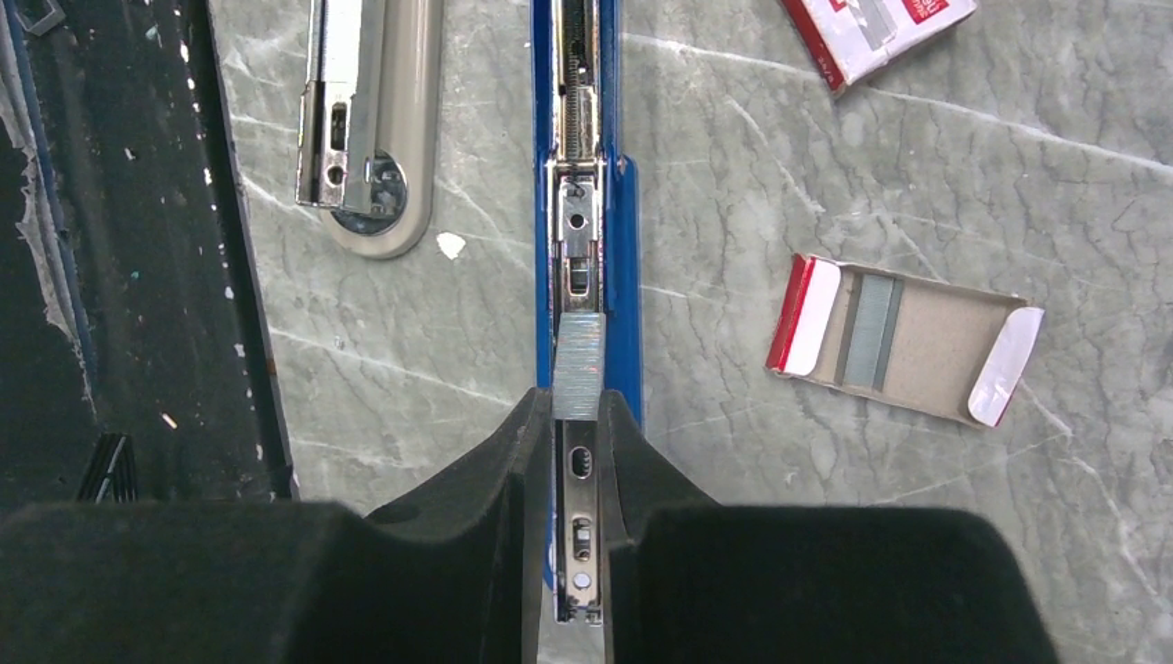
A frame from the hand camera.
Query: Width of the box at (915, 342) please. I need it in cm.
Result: About 4.0 centimeters across.
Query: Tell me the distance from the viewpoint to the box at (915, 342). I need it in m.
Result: Estimated at 0.188 meters.
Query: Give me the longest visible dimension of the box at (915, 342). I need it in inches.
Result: I make the box at (915, 342) about 2.9 inches.
